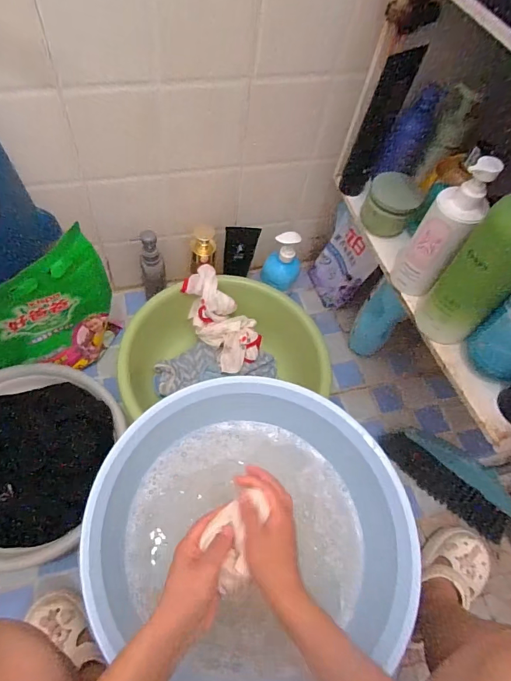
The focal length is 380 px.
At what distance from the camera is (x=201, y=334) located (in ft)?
2.795

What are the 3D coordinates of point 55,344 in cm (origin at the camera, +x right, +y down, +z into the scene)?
(-40.8, 1.2, 73.8)

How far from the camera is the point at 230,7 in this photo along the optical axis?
58.3cm

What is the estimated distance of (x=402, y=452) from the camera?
32.63 inches

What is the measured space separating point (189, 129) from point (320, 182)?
1.085 ft

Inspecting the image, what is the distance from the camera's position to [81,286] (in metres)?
0.680

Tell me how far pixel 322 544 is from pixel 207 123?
2.353ft

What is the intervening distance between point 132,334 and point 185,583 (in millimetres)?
513

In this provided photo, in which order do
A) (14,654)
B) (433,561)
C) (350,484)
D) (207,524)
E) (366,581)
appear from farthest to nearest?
(433,561) → (350,484) → (366,581) → (207,524) → (14,654)

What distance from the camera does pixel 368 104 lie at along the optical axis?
652 millimetres

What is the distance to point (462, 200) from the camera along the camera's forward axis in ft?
1.749

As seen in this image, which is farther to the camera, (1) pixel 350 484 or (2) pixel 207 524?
(1) pixel 350 484

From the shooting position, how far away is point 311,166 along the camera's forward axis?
0.866 metres

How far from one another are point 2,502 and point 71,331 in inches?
13.31

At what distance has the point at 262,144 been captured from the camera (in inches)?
30.62

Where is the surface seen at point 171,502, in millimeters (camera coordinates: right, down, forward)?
(-123, 237, 525)

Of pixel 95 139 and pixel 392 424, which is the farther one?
pixel 392 424

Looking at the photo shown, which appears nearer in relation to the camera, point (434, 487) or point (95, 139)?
point (95, 139)

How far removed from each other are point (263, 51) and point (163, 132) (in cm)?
20.2

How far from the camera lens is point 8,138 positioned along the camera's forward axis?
614 millimetres

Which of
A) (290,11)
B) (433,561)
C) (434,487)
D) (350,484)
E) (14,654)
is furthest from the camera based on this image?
(434,487)

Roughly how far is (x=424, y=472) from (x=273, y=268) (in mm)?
562

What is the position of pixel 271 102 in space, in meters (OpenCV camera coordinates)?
(0.023, -0.419, 0.721)
